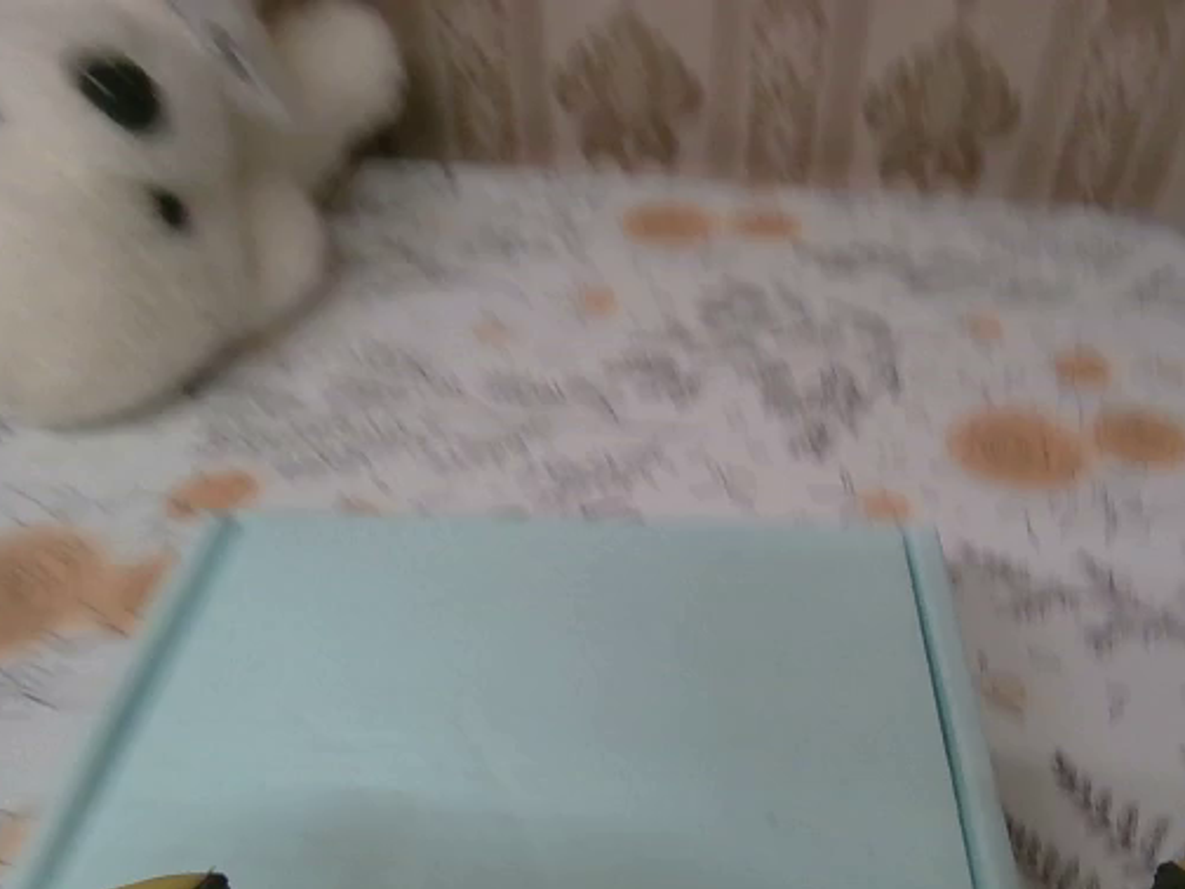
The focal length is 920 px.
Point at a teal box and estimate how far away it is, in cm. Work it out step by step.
Pixel: (603, 824)
Endpoints: (55, 812), (1004, 838)
Apparent size = √((1004 − 55)² + (838 − 812)²) = 949 px
True size ≈ 15.1 cm
Distance from the camera = focal length × true size / apparent size = 920 × 15.1 / 949 = 14.6 cm
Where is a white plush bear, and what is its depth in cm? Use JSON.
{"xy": [132, 154], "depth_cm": 23.7}
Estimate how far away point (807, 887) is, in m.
0.136
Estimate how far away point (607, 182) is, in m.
0.407
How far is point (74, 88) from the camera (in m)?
0.227
